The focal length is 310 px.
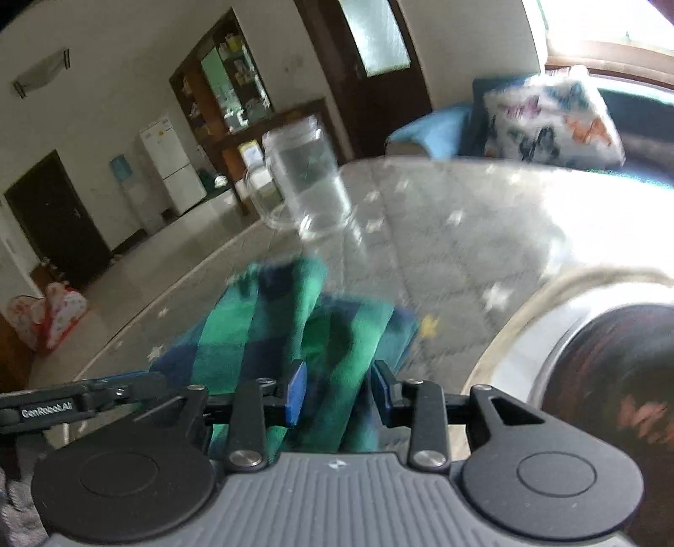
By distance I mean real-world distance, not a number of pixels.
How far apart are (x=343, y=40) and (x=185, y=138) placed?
3319 mm

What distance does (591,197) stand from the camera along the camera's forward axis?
27.5 centimetres

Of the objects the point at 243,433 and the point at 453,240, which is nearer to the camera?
the point at 243,433

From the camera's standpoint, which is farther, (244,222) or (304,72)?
(244,222)

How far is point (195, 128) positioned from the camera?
4.113 meters

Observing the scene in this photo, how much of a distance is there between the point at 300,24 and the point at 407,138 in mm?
1749

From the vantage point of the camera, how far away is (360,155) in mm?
2543

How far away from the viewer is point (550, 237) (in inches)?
9.94

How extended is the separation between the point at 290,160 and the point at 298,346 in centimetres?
24.2

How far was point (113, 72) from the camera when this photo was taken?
9.623 feet

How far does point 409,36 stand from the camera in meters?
1.472

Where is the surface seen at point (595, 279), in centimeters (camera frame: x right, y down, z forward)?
(21.6, -1.1, 19.7)

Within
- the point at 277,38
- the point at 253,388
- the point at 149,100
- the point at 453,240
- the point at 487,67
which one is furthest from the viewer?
the point at 149,100

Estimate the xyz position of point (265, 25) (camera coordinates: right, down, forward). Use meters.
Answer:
(-0.639, -2.402, 2.016)

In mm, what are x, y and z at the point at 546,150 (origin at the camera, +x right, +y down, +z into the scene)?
(883, -597, 1004)

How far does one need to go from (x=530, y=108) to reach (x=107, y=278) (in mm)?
4718

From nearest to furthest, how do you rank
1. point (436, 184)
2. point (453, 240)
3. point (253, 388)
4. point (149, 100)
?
point (253, 388), point (453, 240), point (436, 184), point (149, 100)

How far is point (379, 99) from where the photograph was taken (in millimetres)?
2189

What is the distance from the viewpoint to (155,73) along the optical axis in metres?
3.420

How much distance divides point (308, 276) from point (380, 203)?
0.762 ft

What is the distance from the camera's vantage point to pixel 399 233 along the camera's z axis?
34.3cm

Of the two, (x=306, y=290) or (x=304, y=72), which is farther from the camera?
(x=304, y=72)

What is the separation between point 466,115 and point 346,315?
1.639 metres
